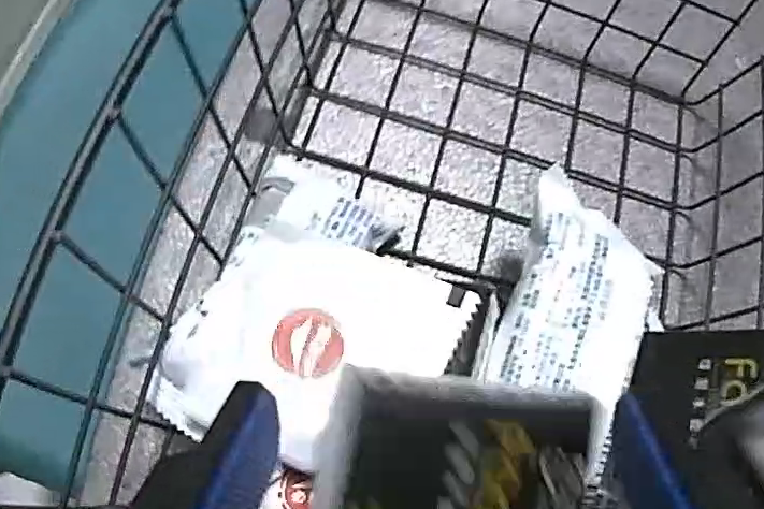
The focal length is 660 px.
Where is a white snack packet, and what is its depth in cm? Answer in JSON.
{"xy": [571, 326], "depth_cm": 18.7}
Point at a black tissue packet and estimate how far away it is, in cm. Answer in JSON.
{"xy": [691, 375], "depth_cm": 18.2}
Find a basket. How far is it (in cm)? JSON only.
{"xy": [458, 22], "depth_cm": 29.1}
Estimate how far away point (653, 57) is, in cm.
30.8
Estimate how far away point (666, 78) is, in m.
0.30
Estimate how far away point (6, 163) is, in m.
0.27
